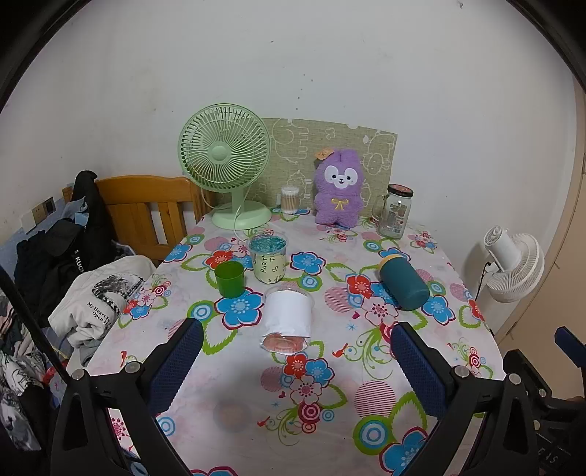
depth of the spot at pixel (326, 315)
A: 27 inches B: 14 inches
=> B: 14 inches
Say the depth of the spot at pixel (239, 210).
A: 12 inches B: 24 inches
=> B: 24 inches
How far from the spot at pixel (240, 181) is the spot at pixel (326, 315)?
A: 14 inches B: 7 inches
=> A: 14 inches
